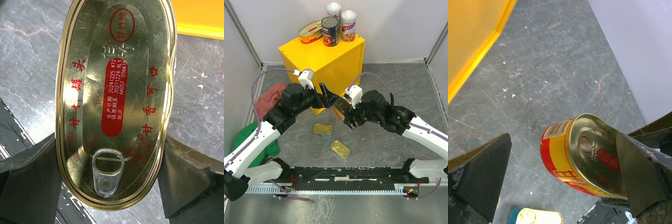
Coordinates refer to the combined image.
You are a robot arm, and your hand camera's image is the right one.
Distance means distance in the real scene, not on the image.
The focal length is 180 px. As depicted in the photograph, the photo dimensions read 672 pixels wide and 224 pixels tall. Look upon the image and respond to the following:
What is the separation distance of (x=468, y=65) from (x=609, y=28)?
0.625 metres

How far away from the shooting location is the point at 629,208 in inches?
7.57

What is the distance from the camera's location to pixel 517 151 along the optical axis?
1.384ft

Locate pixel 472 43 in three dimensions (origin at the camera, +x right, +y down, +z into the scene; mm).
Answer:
(-150, -118, 314)

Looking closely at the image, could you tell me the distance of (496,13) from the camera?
1.134 ft

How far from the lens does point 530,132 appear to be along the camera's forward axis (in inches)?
17.81

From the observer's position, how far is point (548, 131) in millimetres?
181

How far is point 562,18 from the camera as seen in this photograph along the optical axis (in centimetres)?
64.9

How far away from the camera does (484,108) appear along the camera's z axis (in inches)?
16.10

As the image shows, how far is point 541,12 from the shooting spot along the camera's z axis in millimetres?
596

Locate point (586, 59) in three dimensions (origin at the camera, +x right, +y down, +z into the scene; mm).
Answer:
(95, -191, 653)

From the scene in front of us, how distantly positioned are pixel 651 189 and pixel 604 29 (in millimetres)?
823

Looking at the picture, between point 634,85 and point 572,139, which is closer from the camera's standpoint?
point 572,139

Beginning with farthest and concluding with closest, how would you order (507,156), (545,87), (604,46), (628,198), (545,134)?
(604,46)
(545,87)
(545,134)
(507,156)
(628,198)

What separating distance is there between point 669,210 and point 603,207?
494 millimetres

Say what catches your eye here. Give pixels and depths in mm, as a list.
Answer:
- counter [450, 46]: 213 mm
- oval tin [586, 158]: 169 mm

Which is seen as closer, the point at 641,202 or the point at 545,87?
the point at 641,202

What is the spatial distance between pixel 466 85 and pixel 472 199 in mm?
367
